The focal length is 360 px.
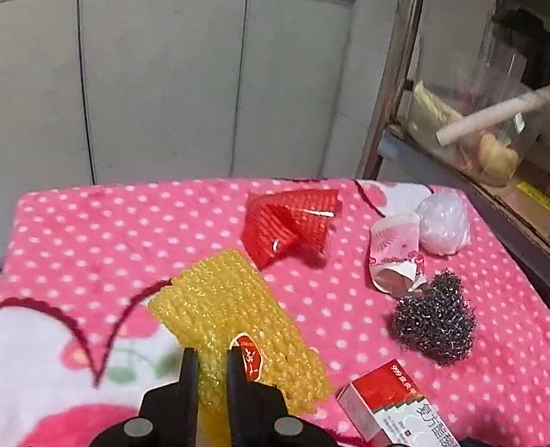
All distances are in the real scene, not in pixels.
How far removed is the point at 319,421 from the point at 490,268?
0.272m

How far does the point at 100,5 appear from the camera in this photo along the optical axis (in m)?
0.574

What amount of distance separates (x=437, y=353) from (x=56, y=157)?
31.72 inches

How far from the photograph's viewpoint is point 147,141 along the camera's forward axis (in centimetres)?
82.9

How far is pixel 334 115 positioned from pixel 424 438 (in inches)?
43.94

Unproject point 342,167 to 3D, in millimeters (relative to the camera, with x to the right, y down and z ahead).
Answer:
(232, -191, 1204)

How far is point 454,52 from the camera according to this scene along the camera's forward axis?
452 mm

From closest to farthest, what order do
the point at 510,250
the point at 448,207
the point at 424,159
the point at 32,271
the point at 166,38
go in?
the point at 32,271
the point at 448,207
the point at 510,250
the point at 424,159
the point at 166,38

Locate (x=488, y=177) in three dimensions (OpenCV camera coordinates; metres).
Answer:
(0.307, -0.073, 0.446)

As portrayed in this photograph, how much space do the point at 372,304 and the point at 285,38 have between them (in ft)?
2.743

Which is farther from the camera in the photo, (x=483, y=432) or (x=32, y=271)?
(x=32, y=271)

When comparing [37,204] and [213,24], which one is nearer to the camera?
[37,204]

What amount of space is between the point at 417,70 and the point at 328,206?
36.6 centimetres

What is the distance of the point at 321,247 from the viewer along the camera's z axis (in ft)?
0.858

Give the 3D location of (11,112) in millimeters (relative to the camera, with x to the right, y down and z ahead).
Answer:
(-528, -254, 575)

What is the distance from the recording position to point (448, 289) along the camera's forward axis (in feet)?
0.780

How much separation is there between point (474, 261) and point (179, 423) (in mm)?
363

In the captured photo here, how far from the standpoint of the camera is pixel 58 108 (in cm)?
64.3

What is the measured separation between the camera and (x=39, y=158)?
67.1 centimetres

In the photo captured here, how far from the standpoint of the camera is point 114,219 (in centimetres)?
28.3

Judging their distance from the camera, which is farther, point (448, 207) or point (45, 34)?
point (45, 34)

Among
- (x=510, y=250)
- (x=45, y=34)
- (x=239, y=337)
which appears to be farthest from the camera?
(x=45, y=34)

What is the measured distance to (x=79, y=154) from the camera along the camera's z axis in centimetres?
73.4
